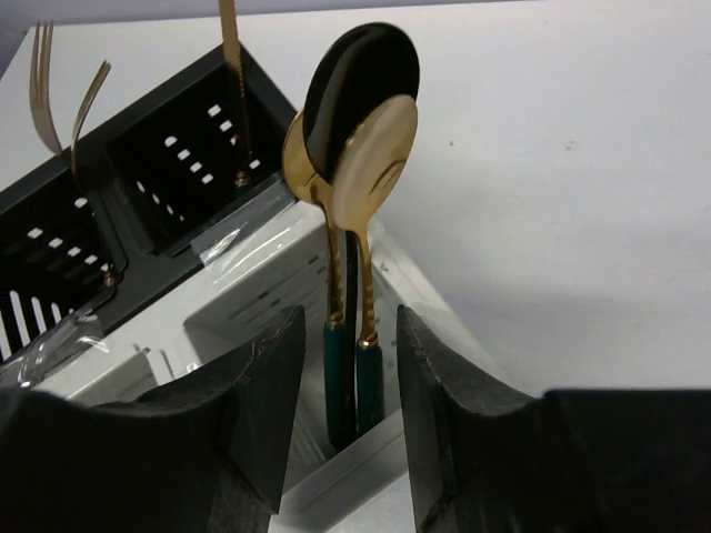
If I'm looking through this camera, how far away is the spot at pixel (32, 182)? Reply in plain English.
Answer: 21.3 cm or so.
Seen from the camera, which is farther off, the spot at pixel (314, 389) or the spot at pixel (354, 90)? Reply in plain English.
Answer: the spot at pixel (314, 389)
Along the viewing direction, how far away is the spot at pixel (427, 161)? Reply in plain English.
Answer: The camera is 32.3 cm from the spot at pixel (427, 161).
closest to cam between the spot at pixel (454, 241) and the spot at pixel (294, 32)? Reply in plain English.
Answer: the spot at pixel (454, 241)
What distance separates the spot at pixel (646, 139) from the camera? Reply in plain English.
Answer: I'd estimate 29.4 cm.
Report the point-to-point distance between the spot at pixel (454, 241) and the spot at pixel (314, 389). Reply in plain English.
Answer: Straight line: 13.3 cm.
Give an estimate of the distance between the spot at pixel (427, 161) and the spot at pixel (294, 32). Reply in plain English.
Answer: Around 19.3 cm.
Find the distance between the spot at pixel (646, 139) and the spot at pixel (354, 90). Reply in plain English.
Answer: Estimated: 26.3 cm.
